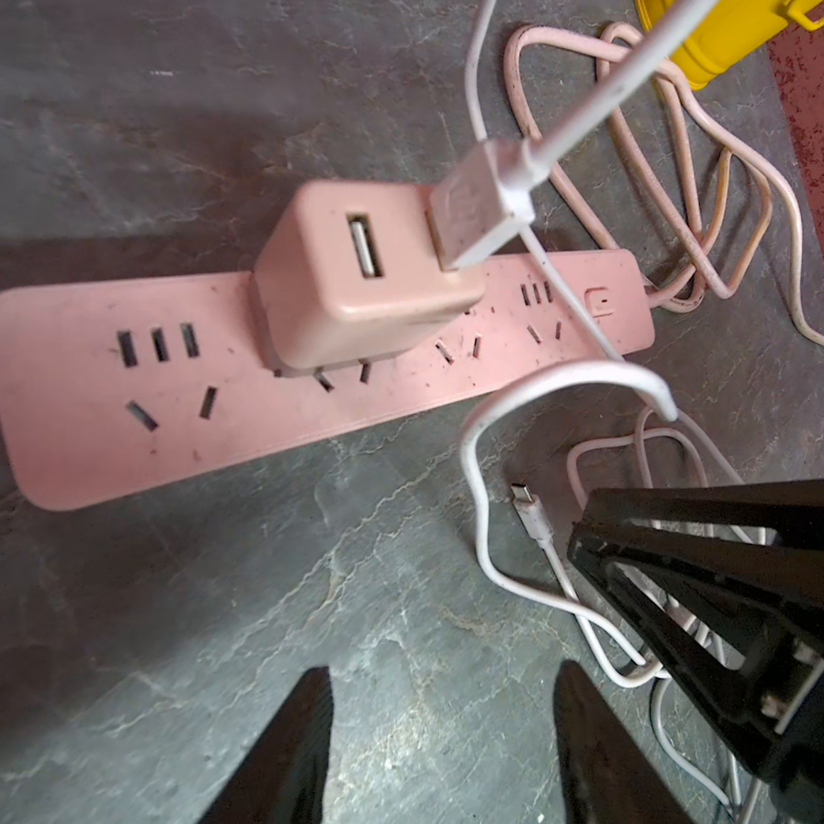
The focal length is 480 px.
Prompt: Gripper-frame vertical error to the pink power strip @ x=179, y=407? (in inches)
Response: 1.6 in up

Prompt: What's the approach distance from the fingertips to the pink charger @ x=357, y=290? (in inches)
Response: Approximately 1.1 in

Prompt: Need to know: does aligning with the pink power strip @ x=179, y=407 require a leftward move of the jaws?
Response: Yes

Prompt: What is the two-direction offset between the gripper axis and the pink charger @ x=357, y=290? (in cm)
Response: 1.6 cm left, 6.7 cm up

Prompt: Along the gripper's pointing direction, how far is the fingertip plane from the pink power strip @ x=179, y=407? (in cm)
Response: Approximately 3.7 cm

